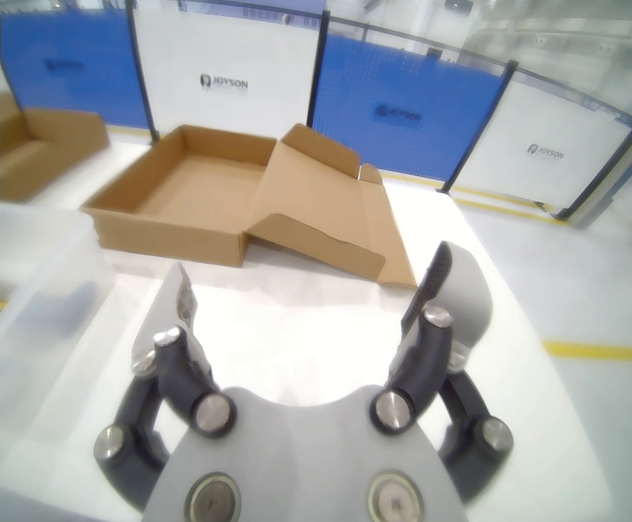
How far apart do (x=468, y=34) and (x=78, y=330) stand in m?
2.69

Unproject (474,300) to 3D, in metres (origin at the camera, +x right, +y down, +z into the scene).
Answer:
(0.057, 0.016, 0.079)

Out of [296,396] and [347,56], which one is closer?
[296,396]

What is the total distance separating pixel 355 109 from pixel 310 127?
41.7 cm

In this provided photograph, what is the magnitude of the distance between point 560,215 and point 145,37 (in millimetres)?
4582

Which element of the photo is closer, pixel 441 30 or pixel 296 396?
pixel 296 396

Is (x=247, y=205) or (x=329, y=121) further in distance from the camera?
(x=329, y=121)

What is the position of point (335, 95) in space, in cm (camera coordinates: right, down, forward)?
(23.2, -133.4, 196.4)

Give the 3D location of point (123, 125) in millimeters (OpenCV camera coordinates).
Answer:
(-1839, -1284, 2293)

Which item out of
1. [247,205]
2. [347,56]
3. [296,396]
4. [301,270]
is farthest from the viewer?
[347,56]

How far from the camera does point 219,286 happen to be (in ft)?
1.04

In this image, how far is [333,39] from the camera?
5.638 feet

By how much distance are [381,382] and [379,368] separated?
0.02 metres

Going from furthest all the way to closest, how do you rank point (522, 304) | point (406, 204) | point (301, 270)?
1. point (522, 304)
2. point (406, 204)
3. point (301, 270)

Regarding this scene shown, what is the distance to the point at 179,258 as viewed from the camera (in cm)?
33.6

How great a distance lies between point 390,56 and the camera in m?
1.76

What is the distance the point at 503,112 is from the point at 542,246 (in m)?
1.29

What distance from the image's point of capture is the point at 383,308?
1.080 ft

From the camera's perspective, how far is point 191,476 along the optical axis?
0.05 m

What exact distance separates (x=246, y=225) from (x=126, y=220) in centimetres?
14.6

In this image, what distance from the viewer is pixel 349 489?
0.152 ft

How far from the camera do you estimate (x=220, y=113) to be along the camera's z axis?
84.70 inches

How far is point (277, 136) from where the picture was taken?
2258 millimetres
